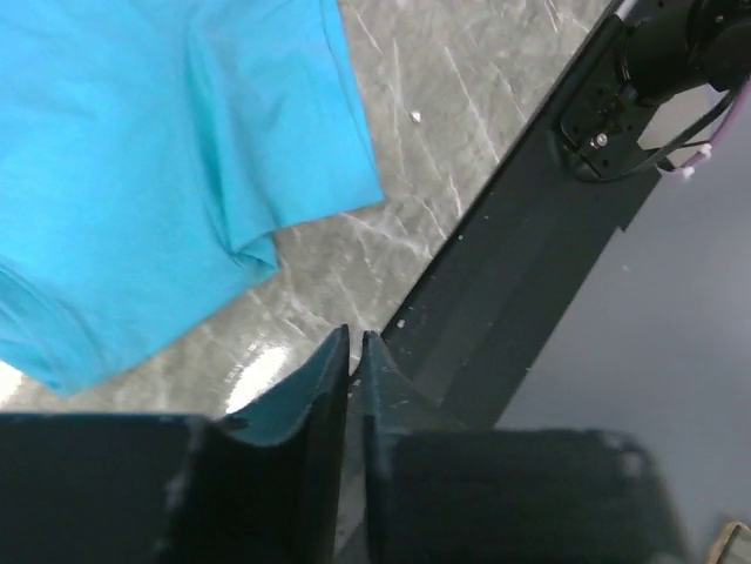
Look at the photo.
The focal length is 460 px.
need to line the fingers up with the fabric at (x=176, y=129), which way, left or right? Left
Tool tip moves 30 cm along its heading. Still short of the fabric afterwards? No
